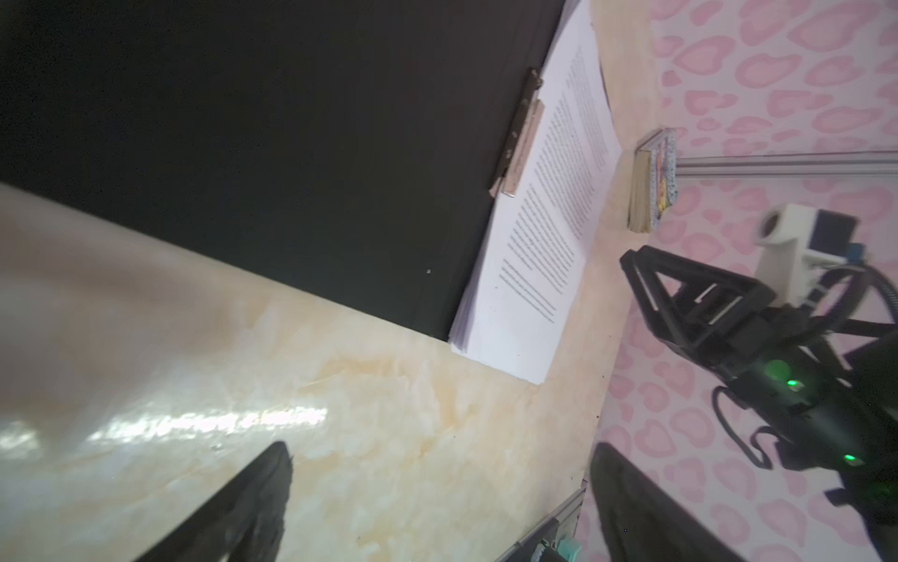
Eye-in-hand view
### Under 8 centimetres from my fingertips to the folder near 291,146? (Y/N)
N

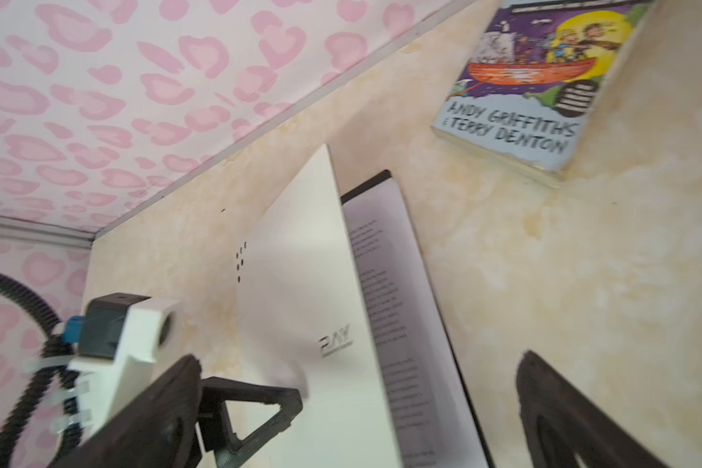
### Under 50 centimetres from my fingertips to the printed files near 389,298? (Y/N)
Y

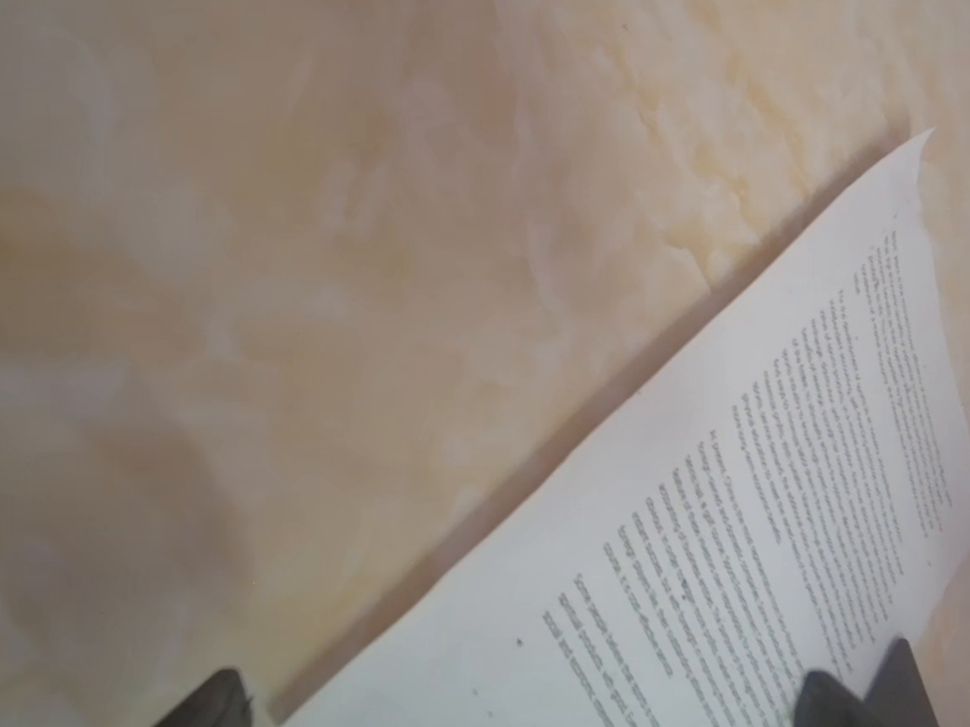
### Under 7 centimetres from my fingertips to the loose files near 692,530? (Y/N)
N

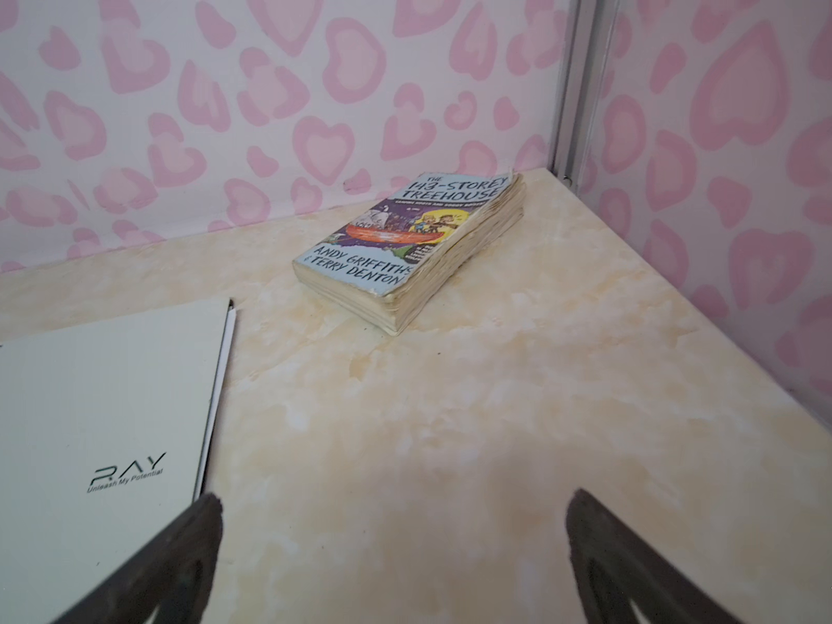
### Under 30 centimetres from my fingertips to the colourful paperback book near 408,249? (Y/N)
Y

